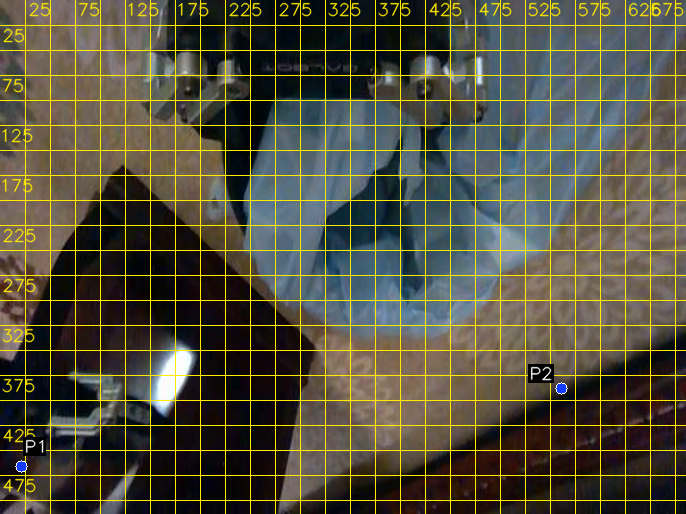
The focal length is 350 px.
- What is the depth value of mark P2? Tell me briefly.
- 0.709 m.
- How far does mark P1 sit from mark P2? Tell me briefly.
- Straight line: 0.880 m.
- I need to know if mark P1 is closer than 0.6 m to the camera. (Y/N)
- Y.
